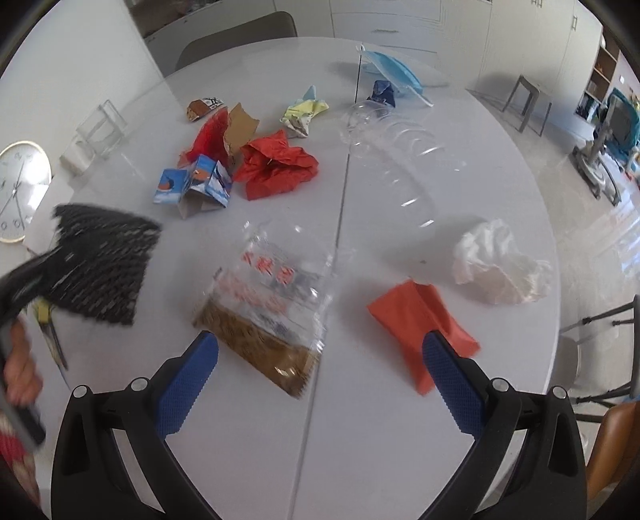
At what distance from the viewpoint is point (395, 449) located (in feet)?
0.453

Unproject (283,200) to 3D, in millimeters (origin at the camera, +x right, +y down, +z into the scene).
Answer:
(-35, -62, 235)

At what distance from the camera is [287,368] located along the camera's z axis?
0.145 metres

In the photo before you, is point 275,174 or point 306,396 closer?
point 306,396

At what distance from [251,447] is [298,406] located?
0.056m

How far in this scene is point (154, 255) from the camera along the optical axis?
234mm

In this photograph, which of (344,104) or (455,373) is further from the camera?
(344,104)

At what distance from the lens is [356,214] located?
217 mm

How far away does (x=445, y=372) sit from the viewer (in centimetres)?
8.4

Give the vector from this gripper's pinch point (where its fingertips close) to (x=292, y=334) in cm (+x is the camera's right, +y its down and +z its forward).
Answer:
(-1.8, 0.7, 1.9)

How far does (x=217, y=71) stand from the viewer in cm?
44.8

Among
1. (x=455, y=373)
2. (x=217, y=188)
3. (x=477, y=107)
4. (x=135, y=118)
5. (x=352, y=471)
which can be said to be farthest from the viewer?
(x=135, y=118)

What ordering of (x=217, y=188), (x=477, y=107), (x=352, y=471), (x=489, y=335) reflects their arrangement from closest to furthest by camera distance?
(x=352, y=471), (x=489, y=335), (x=217, y=188), (x=477, y=107)

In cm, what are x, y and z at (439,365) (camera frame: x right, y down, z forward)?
(5.1, 4.3, 9.0)

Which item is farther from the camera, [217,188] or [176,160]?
[176,160]

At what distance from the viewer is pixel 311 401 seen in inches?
6.38

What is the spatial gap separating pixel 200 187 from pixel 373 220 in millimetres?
168

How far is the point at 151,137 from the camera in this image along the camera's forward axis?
356 millimetres

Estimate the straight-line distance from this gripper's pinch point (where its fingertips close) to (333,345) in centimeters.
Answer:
5.4

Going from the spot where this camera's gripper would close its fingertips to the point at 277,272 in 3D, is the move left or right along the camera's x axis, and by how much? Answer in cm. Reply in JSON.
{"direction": "left", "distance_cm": 2.7}

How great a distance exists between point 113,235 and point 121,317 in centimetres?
7.2

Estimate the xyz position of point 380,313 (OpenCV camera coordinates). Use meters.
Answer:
(0.042, 0.034, 0.162)

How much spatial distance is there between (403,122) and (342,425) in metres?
0.330

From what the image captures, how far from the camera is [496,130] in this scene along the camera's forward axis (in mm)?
246

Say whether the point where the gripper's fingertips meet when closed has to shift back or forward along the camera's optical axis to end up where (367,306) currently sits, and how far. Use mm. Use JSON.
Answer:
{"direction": "forward", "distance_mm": 37}

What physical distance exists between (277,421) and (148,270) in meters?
0.206

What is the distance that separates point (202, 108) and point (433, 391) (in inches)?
19.51
